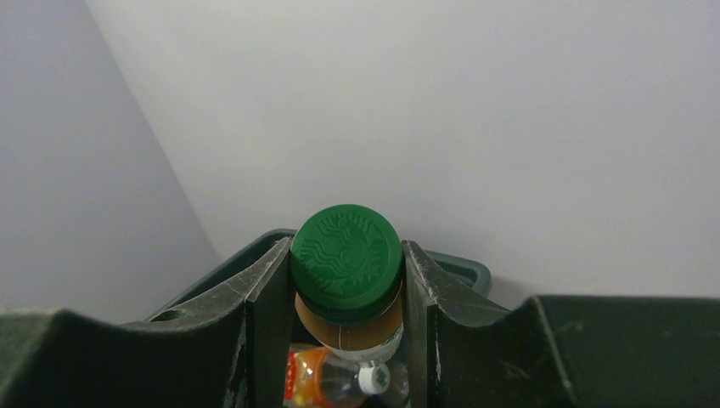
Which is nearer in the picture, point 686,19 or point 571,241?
point 686,19

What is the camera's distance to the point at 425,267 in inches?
4.30

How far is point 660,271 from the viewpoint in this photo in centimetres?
29.4

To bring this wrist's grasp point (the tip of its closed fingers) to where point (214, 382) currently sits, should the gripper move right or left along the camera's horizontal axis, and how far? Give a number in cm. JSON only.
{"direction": "left", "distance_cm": 2.2}

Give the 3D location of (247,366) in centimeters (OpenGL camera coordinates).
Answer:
(-2.7, -3.7, -8.4)

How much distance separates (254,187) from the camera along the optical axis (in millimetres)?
563

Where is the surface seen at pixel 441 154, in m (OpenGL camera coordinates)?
(0.073, 0.047, -0.361)

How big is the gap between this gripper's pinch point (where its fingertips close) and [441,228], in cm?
26.7

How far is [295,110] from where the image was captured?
0.44m

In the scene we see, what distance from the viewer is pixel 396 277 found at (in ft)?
0.39

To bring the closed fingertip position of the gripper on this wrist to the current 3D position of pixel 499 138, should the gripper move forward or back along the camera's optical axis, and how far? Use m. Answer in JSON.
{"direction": "forward", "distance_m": 0.173}

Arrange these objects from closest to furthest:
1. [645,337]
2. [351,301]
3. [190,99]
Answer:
[645,337] → [351,301] → [190,99]

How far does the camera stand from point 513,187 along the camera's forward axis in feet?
1.10

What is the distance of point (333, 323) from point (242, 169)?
478mm

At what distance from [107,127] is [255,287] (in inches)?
24.86

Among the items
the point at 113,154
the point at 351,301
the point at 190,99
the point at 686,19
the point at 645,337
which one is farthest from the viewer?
the point at 113,154

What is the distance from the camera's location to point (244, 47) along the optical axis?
43.5 cm

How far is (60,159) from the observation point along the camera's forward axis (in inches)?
20.88

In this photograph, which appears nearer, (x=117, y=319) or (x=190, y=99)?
(x=190, y=99)

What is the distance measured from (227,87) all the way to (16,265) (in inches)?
14.97

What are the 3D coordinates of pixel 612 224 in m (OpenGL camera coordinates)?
(0.202, -0.018, -0.299)

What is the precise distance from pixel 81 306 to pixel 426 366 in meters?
0.67

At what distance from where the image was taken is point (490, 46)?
290 millimetres

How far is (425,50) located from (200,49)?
316 mm

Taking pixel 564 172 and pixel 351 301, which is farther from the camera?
pixel 564 172

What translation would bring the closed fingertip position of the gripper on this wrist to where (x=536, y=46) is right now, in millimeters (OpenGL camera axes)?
(132, 135, -123)
